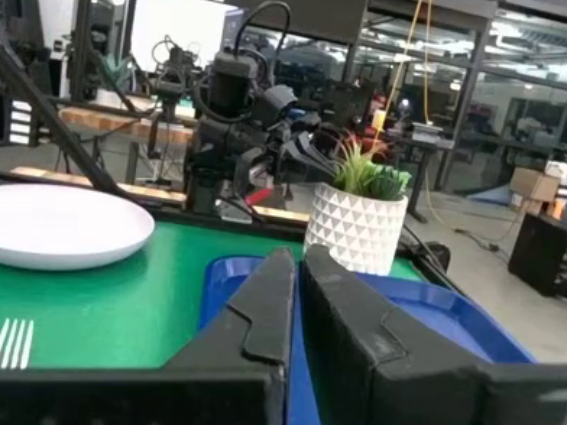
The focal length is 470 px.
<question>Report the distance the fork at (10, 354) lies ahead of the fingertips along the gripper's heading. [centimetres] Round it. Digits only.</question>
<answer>20</answer>
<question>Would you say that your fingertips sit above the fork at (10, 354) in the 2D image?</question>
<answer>yes</answer>
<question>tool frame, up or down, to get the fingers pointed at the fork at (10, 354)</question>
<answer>down</answer>
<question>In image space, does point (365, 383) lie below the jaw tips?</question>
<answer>yes</answer>
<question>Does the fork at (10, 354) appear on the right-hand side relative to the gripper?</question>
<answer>no</answer>
